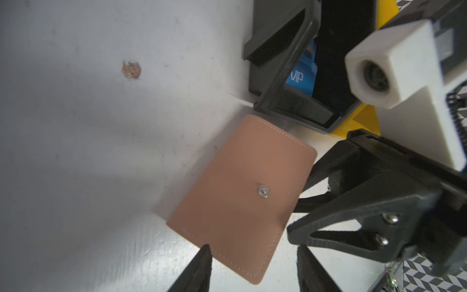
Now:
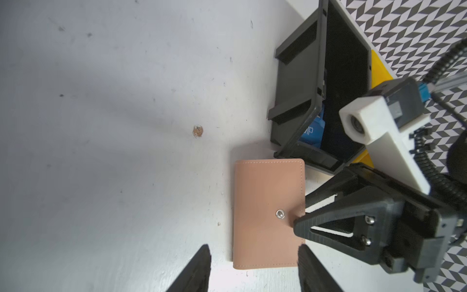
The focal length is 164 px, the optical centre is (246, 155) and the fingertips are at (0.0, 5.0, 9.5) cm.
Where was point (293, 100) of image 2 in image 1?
[278, 20]
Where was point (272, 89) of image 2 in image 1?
[247, 13]
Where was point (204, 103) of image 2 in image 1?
[139, 24]
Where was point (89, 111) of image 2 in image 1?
out of view
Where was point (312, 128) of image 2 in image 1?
[302, 74]
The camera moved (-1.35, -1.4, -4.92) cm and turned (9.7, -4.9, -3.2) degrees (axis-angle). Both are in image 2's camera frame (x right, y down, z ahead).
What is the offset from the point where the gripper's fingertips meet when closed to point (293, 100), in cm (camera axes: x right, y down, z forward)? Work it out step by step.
In image 1: (278, 20)
Lens distortion: small
With the camera's turn undone = (278, 20) rotated by (-9.7, 4.9, 3.2) degrees = (295, 61)
Shift in y = 61 - 100 = -39 px
Pixels from centre = 61 - 155 = -94 px
Depth = (focal length * move down - pixels from centre * move ahead) / shift = (164 * (-1.4) - (-94) * (-4.92)) / (-39) = (-229.6 - 462.48) / (-39) = -692.08 / (-39) = 17.7 cm
Right of the camera ~ 5.2 cm
Down from the camera ~ -5.7 cm
Offset = (right, down, depth) - fingertips = (5.2, -5.7, 17.7) - (0.0, 5.0, 9.5) = (5.2, -10.7, 8.2) cm
Between the fingers? no
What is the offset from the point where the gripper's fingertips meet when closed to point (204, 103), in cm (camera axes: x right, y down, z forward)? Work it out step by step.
In image 1: (139, 24)
Lens distortion: small
With the camera's turn undone = (139, 24) rotated by (-9.7, 4.9, 3.2) degrees = (173, 65)
Shift in y = 65 - 103 = -38 px
Pixels from centre = 65 - 155 = -90 px
Depth = (focal length * move down - pixels from centre * move ahead) / shift = (164 * (-1.4) - (-90) * (-4.92)) / (-38) = (-229.6 - 442.8) / (-38) = -672.4 / (-38) = 17.7 cm
Right of the camera ~ -4.5 cm
Down from the camera ~ -5.4 cm
Offset = (right, down, depth) - fingertips = (-4.5, -5.4, 17.7) - (0.0, 5.0, 9.5) = (-4.5, -10.4, 8.2) cm
Between the fingers? no
